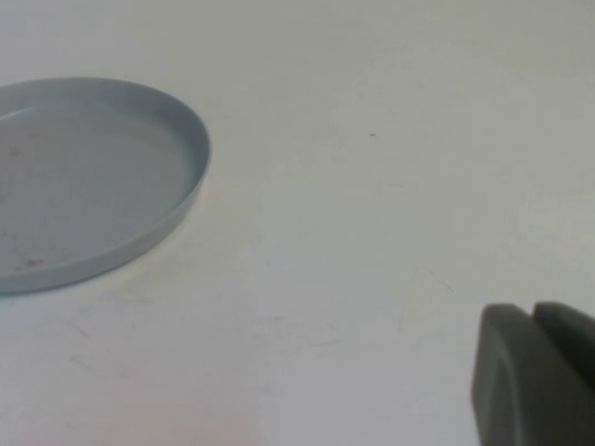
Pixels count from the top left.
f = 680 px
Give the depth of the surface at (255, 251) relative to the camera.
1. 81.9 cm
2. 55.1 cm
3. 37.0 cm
3
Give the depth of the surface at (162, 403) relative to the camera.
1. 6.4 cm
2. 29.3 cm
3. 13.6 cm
2
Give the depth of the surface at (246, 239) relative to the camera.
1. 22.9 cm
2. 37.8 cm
2
